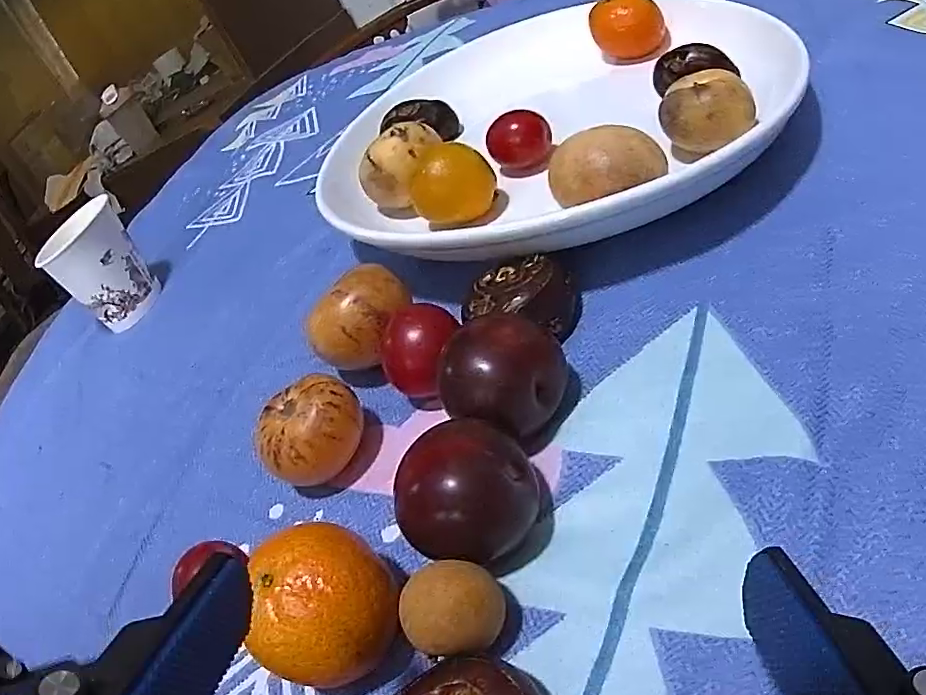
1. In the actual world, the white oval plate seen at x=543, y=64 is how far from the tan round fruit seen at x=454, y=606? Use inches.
roughly 13.4 in
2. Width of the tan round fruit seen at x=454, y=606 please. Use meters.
roughly 0.027 m
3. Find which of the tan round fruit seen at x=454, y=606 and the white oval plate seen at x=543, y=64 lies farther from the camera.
the white oval plate
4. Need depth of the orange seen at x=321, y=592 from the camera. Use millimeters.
roughly 145 mm
